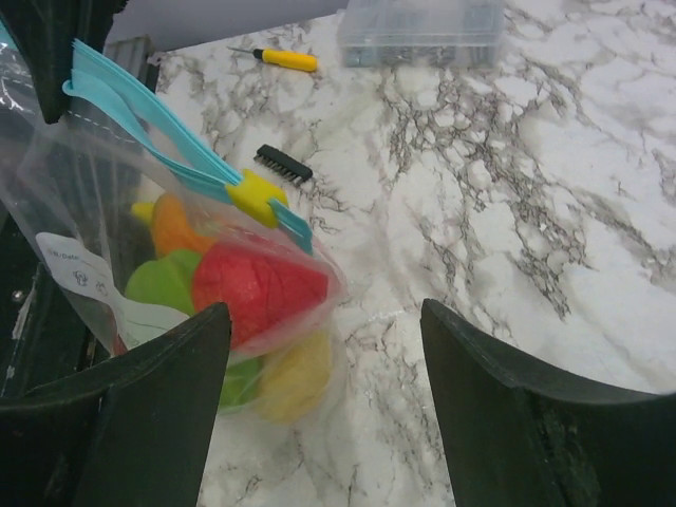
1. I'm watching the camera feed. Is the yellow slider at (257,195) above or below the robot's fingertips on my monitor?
In the picture, the yellow slider at (257,195) is above the robot's fingertips.
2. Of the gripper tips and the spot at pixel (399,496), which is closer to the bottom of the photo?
The spot at pixel (399,496) is nearer the bottom of the photo than the gripper tips.
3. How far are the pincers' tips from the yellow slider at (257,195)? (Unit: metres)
Estimated at 0.059 metres.
